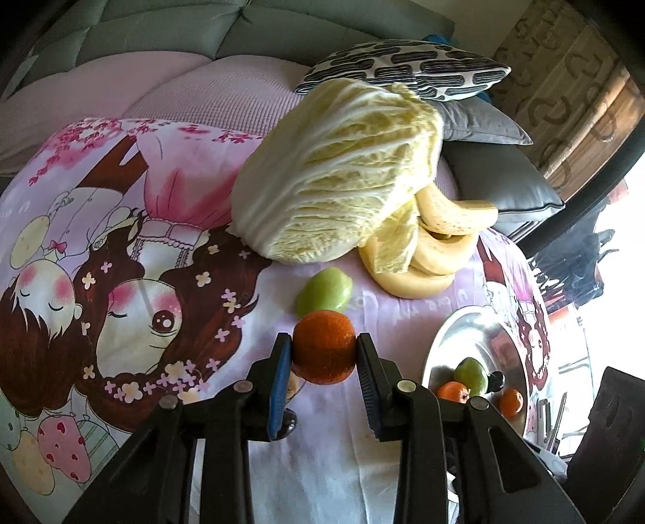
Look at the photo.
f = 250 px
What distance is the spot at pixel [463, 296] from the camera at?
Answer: 0.306m.
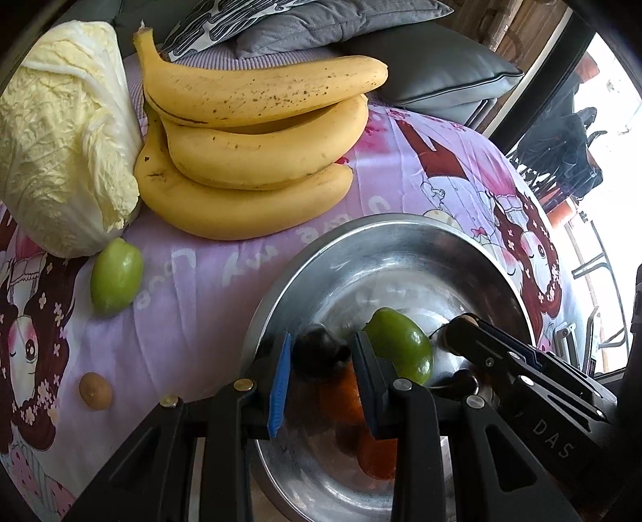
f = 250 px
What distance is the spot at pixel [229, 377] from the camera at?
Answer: 0.131m.
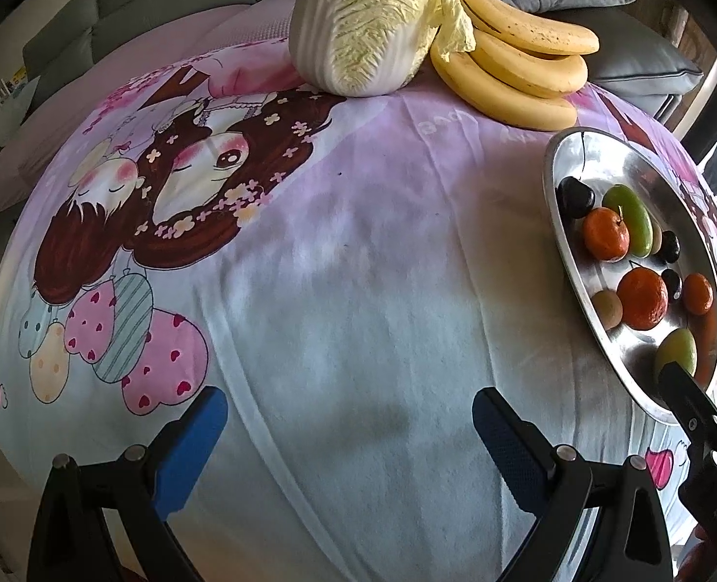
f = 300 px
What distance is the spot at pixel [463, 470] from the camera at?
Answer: 0.116m.
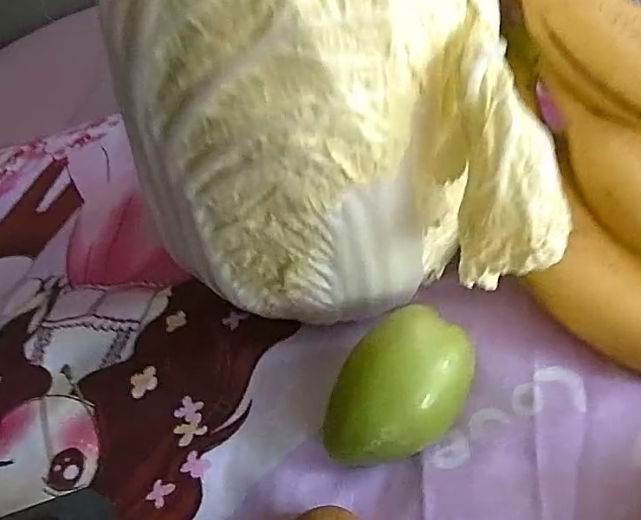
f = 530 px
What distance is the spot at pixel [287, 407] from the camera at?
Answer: 0.180m.
